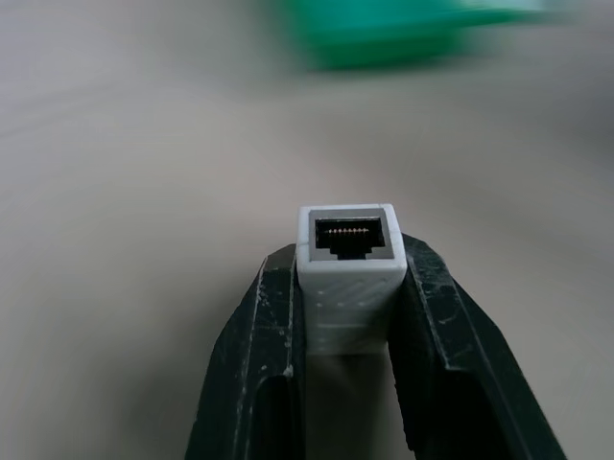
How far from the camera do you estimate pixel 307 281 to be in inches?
2.80

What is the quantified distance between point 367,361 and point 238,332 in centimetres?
3.8

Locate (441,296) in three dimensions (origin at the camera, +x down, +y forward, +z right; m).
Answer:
(0.011, 0.066, 0.023)

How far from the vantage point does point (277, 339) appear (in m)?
0.06

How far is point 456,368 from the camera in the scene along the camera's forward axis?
0.186ft

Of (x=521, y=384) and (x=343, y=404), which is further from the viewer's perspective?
(x=343, y=404)

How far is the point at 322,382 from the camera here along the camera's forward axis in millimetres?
83

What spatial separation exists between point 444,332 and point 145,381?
0.06 m

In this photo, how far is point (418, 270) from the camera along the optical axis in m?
0.07

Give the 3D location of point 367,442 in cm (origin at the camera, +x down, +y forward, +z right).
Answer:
(4.2, 7.5, 1.2)

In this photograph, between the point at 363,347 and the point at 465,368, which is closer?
the point at 465,368

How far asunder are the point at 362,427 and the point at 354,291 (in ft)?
0.10

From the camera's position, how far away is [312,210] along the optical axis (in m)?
0.08

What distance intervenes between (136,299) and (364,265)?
0.207 feet

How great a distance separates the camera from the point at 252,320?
0.209 feet

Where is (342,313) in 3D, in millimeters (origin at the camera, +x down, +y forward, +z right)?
(17, 78, 7)

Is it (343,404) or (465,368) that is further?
(343,404)

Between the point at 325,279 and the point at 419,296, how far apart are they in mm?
17

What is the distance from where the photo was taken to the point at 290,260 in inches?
3.06

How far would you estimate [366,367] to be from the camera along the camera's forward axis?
86 millimetres
